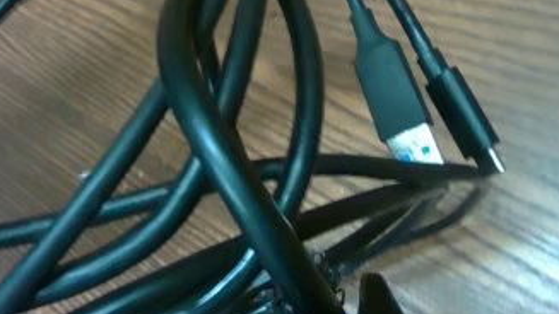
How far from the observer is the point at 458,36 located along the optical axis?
0.845 feet

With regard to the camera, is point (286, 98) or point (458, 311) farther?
point (286, 98)

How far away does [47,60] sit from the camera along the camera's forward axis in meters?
0.366

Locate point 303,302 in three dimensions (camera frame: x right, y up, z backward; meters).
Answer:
(0.004, -0.020, -0.078)

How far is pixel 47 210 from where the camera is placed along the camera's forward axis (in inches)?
12.94

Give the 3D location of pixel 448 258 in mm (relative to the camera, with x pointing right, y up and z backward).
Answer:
(72, -43, -232)

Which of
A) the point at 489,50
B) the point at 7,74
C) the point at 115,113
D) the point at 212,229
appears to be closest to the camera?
the point at 489,50

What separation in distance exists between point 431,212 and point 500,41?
3.45 inches

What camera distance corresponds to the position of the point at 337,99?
275mm

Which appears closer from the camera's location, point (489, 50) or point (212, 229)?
point (489, 50)

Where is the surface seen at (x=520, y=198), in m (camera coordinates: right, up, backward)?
(0.102, -0.018, -0.227)

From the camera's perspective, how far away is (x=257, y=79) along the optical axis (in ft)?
0.976

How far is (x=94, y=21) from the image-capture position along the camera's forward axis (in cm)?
36.0

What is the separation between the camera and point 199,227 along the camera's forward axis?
28.6 cm

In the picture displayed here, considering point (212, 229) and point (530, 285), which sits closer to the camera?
point (530, 285)

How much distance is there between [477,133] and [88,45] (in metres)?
0.272

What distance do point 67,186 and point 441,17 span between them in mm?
223

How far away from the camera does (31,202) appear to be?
33.5cm

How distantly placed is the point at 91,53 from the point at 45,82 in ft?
0.113

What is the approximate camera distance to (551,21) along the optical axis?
24.1cm

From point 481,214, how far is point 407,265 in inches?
1.51

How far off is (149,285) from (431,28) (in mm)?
206

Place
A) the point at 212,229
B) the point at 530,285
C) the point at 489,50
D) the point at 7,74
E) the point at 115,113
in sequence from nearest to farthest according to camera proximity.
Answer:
1. the point at 530,285
2. the point at 489,50
3. the point at 212,229
4. the point at 115,113
5. the point at 7,74
